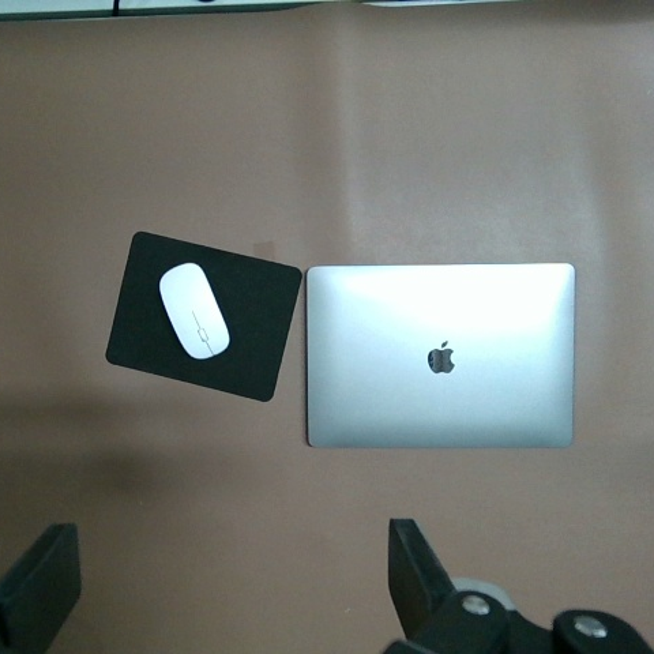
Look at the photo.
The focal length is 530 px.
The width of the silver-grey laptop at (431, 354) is 20.7 cm.
